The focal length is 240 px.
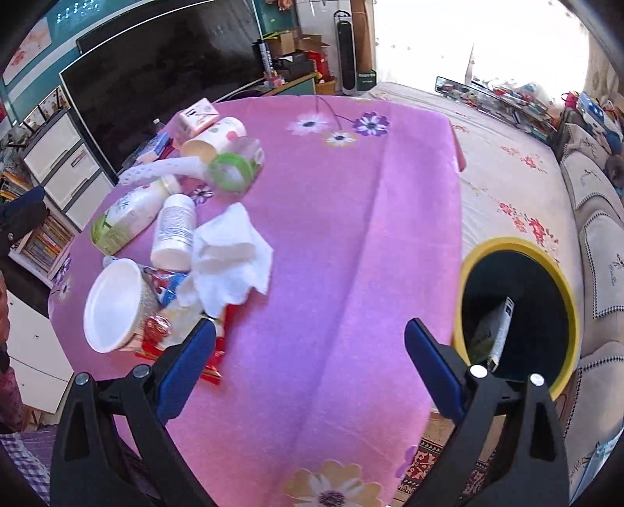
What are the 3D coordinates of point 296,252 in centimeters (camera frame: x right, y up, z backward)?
(-1.2, 0.2, -22.1)

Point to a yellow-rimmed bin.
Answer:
[562,283]

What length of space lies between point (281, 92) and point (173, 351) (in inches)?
75.50

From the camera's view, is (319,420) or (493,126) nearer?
(319,420)

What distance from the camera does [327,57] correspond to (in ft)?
5.583

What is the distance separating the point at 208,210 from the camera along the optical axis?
0.271 metres

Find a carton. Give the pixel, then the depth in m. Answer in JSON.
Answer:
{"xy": [499, 332], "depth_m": 0.245}

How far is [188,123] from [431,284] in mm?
342

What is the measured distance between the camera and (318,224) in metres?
0.236

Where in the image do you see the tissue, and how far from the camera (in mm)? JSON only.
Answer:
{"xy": [230, 261], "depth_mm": 190}

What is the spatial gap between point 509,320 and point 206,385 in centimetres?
40.6

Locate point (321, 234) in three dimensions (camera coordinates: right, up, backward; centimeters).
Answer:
(1.1, 2.0, -22.9)

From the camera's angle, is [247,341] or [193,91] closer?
[247,341]

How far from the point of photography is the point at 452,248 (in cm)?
20.0

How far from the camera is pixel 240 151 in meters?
0.253

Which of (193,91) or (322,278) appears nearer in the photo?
(322,278)

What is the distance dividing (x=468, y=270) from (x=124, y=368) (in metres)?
0.394

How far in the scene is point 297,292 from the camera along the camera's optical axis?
0.657 ft

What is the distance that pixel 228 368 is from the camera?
17.1 centimetres

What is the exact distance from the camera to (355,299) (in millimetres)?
189
